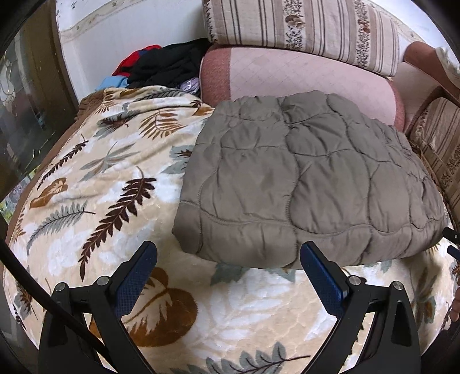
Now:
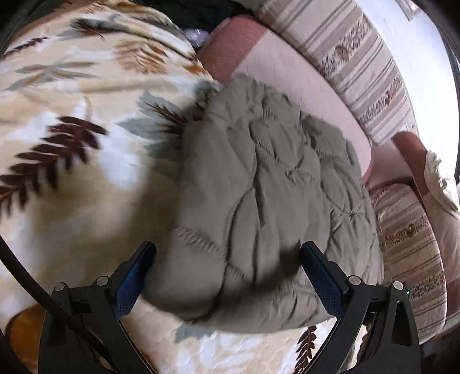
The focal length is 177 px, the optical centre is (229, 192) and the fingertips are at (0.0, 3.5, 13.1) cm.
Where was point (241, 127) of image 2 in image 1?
[213, 142]
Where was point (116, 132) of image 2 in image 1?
[161, 177]
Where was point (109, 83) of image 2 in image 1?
[146, 153]
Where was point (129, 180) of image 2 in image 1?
[174, 198]
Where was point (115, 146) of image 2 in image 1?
[162, 184]
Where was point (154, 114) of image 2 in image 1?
[181, 157]
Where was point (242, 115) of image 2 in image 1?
[214, 135]
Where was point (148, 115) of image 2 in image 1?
[178, 160]
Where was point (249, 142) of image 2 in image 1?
[217, 149]
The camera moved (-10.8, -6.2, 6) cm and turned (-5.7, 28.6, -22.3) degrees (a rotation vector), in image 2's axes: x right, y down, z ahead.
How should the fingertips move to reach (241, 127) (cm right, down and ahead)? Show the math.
In image 1: (213, 142)
Lens distortion: small
With the camera's turn undone = (213, 142) rotated by (5.7, -28.6, 22.3) degrees = (142, 90)
Disparity in x = 142 - 241 = -99 px
Pixels from centre = 142 - 229 = -87 px
Depth = (focal length * move right - pixels from centre * move ahead) / disparity = (177 * (-10.8) - (-87) * 6) / (-99) = (-1911.6 - (-522)) / (-99) = -1389.6 / (-99) = 14.0 cm
Right of the camera ≈ 1.0 cm
Down from the camera ≈ -5.4 cm
From the fingertips = (right, down, depth) - fingertips = (1.0, -5.4, 14.0) - (0.0, 3.5, 13.1) = (1.0, -8.9, 0.9) cm
Would the fingertips close on that exact spot? no
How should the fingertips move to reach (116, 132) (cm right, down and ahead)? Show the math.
In image 1: (161, 177)
Lens distortion: too large to triangulate
Depth ≈ 14.3 cm
Right of the camera ≈ -11.3 cm
Down from the camera ≈ -5.9 cm
From the fingertips = (right, down, depth) - fingertips = (-11.3, -5.9, 14.3) - (0.0, 3.5, 13.1) = (-11.3, -9.4, 1.2) cm
Would the fingertips close on that exact spot? no
